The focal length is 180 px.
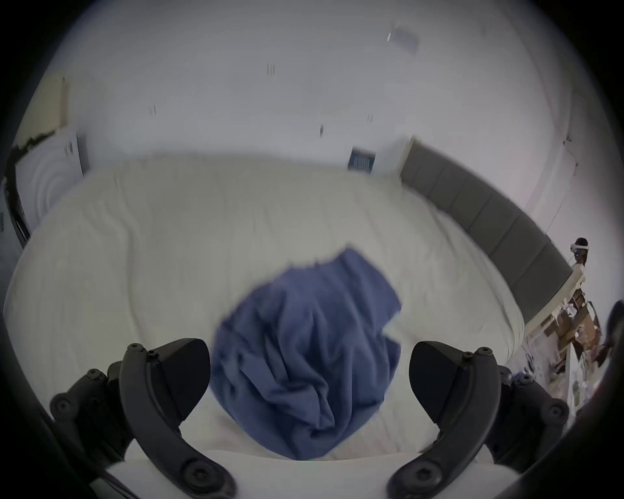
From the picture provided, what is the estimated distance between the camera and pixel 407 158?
3.260ft

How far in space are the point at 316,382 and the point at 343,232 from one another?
382 mm

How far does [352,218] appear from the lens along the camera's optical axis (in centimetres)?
57.3

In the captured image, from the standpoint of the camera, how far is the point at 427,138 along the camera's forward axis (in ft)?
3.332

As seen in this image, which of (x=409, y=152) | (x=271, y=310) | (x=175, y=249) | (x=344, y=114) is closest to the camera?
(x=271, y=310)

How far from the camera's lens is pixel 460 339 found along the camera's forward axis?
317 mm

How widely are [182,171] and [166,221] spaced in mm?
366

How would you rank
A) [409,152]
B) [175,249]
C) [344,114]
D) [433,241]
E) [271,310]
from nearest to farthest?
[271,310], [175,249], [433,241], [344,114], [409,152]

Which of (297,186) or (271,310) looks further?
(297,186)

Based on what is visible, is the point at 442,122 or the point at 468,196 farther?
the point at 442,122

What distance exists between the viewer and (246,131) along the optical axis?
810mm

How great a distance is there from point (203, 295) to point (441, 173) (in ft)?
3.593

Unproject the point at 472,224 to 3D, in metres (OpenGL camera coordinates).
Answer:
(0.700, 0.115, -0.609)

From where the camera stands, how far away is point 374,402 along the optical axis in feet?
0.649

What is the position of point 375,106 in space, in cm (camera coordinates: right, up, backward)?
(37.5, 85.4, -83.4)

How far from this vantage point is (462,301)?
414 millimetres

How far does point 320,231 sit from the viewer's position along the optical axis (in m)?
0.476

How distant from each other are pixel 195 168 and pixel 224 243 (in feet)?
1.692

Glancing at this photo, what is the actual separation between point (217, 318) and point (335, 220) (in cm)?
40.8

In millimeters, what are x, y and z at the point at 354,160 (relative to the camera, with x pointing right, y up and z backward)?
(266, 569, -1064)

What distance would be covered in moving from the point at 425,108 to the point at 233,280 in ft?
4.814

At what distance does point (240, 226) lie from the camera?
0.416 meters

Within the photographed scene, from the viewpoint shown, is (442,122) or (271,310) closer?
(271,310)
